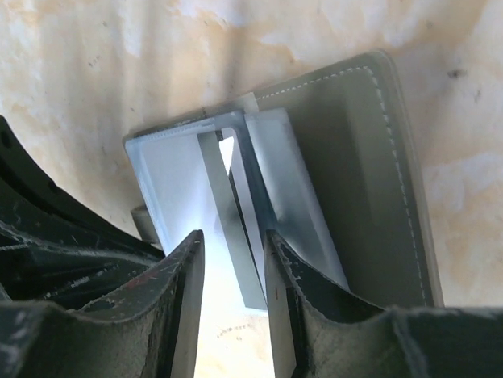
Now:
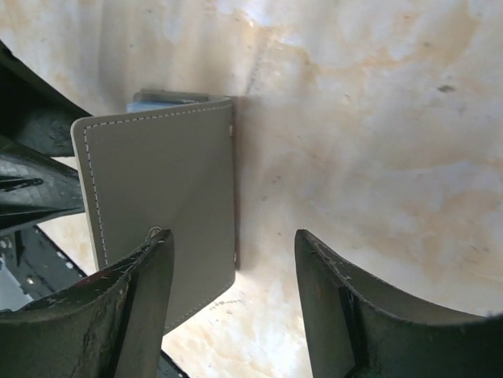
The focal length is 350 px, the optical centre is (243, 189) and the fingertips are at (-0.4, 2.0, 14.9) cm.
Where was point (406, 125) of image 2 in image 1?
[416, 119]
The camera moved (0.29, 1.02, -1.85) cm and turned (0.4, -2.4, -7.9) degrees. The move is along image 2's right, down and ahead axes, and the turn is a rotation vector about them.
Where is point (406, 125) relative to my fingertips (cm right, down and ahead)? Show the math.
Match in image 1: (416, 119)
Lens distortion: small
Without the rotation = (416, 119) rotated by (-0.4, 2.4, 7.9) degrees = (442, 146)
Disparity in x = 442 - 406 = 36 px
Pixels from centre = 442 - 243 = 199 px
Depth = (focal length * move right - pixels from centre * move ahead) / disparity = (350 * 0.29 - 199 * (-1.85)) / 36 = (101.5 - (-368.15)) / 36 = 469.65 / 36 = 13.0 cm
Right of the camera = (x - centre x) * depth / focal length = (406 - 243) * 13.0 / 350 = 6.1 cm
Down from the camera = (y - centre y) * depth / focal length = (125 - 189) * 13.0 / 350 = -2.4 cm
From the fingertips = (right, down, depth) - fingertips = (6.1, -2.4, 13.0) - (-0.4, 2.0, 14.9) = (6.5, -4.4, -1.9) cm
Between the fingers? no
